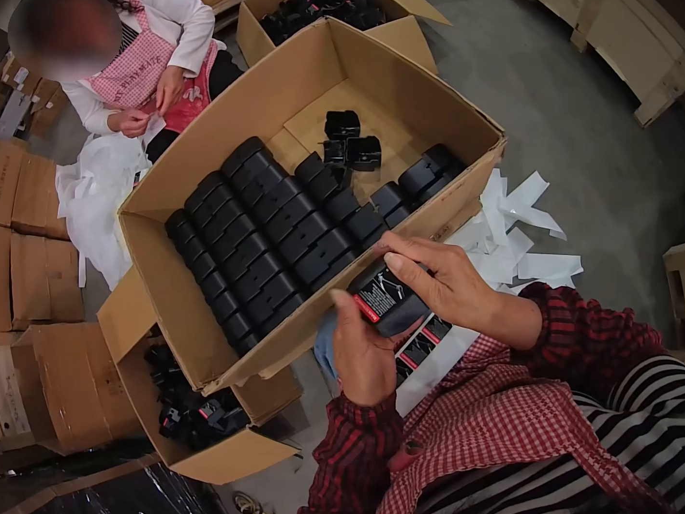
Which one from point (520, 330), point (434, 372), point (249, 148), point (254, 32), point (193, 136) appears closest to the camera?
point (520, 330)

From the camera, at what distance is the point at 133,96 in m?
0.57

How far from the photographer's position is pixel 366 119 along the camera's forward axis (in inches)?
27.48

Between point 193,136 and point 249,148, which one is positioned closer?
point 193,136

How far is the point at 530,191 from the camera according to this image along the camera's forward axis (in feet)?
2.58

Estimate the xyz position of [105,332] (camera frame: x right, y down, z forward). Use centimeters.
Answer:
(-88.9, 27.5, 83.1)

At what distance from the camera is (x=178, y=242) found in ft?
2.29

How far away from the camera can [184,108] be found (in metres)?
0.67

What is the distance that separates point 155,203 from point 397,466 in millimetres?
748

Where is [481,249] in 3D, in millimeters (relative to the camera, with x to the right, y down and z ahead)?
(412, -24, 815)

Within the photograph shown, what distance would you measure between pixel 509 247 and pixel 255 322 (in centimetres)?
73.8

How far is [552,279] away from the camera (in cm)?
74.2

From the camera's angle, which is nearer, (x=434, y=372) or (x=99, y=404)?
(x=434, y=372)

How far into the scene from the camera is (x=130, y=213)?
0.59 metres

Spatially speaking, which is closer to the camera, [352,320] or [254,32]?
[352,320]

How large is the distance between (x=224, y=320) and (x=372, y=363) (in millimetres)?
473

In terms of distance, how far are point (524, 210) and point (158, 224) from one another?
3.494 ft

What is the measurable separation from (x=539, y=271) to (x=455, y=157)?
1.535 feet

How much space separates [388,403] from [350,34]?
0.67 meters

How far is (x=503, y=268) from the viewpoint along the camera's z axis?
0.80 meters

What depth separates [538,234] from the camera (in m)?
0.77

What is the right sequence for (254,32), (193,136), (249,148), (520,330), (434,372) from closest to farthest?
1. (520,330)
2. (434,372)
3. (193,136)
4. (249,148)
5. (254,32)

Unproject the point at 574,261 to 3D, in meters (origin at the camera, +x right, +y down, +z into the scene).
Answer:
(0.725, 0.004, 0.717)
